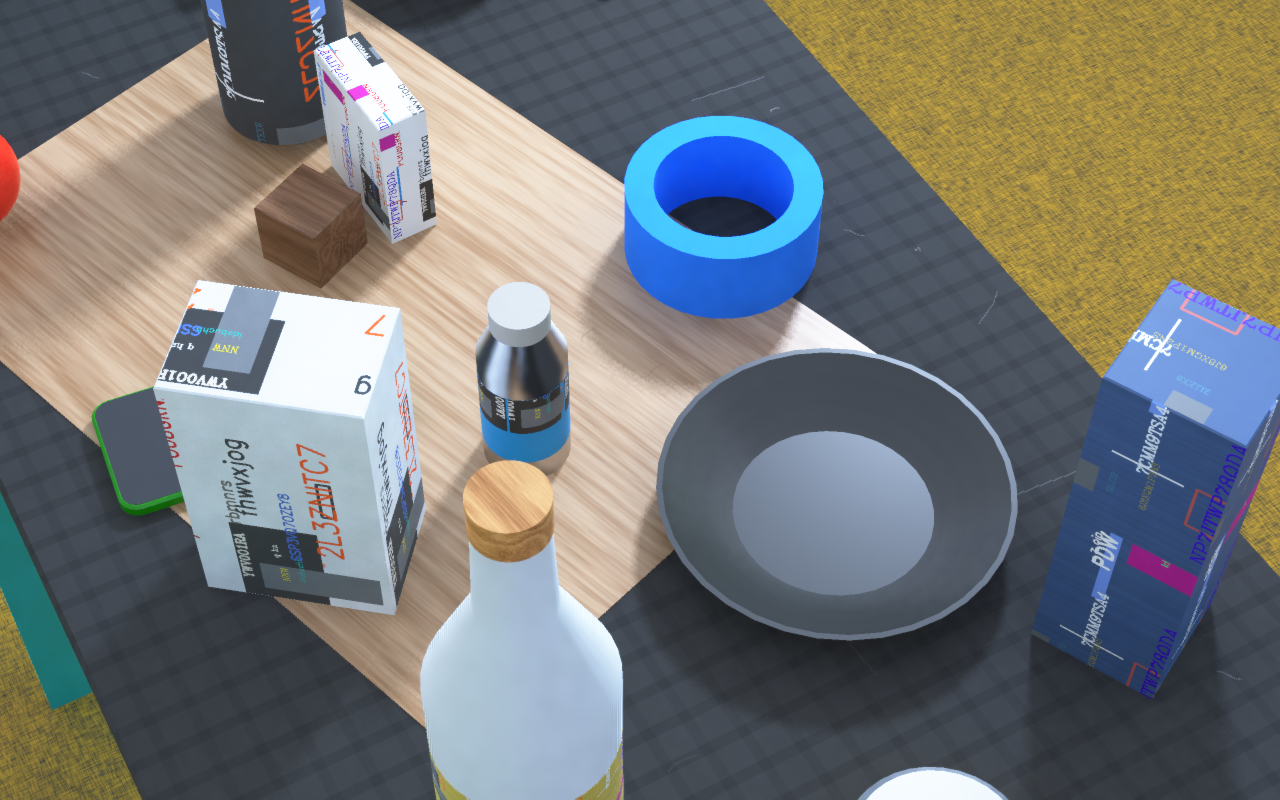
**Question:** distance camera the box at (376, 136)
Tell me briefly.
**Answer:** In this image, the depth of the box at (376, 136) is roughly 112.0 centimetres.

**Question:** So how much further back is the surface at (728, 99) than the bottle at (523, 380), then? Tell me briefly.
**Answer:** The front-to-back separation from the bottle at (523, 380) back to the surface at (728, 99) is 23.7 centimetres.

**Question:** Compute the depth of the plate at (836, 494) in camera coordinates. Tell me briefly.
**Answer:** The distance from the camera to the plate at (836, 494) is 107.2 centimetres.

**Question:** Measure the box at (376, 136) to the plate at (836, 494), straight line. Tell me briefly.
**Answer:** From the box at (376, 136) to the plate at (836, 494) it is 30.7 centimetres.

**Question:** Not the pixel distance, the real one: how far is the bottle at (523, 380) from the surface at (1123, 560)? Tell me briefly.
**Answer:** The bottle at (523, 380) and the surface at (1123, 560) are 29.3 centimetres apart.

